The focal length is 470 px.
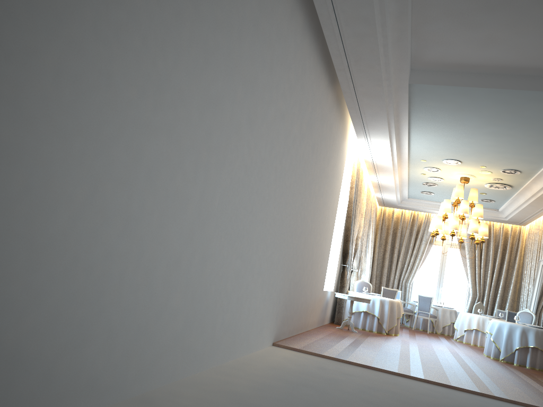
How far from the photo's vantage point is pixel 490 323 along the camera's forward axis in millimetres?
10809

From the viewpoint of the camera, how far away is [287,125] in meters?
5.82

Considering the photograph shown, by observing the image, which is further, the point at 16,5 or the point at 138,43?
the point at 138,43

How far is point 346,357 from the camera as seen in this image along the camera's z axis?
648 centimetres

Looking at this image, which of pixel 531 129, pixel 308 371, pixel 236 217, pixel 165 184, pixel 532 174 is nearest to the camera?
pixel 165 184

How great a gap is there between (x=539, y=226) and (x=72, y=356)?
602 inches

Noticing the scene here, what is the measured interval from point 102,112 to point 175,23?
0.93m

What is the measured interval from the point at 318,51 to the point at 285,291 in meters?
3.50

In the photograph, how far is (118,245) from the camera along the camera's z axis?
9.31ft

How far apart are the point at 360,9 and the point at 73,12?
3880 mm

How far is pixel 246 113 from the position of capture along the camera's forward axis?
4.49 m

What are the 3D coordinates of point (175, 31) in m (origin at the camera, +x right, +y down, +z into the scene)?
(-0.63, -1.14, 3.11)

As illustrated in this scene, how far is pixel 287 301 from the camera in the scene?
7.03 metres

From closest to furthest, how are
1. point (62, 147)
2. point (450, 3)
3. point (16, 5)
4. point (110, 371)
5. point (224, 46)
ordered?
1. point (16, 5)
2. point (62, 147)
3. point (110, 371)
4. point (224, 46)
5. point (450, 3)

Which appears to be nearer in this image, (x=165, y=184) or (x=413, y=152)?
(x=165, y=184)

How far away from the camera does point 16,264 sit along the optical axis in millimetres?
2124

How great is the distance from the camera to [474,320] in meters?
13.0

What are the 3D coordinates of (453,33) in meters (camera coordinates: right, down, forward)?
(2.45, -2.30, 6.35)

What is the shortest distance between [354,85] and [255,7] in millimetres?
3398

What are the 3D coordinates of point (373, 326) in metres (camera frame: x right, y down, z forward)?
(2.43, 2.93, 11.18)

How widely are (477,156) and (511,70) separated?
3760 mm

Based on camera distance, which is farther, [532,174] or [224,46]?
[532,174]

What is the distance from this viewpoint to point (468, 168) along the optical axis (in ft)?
38.0
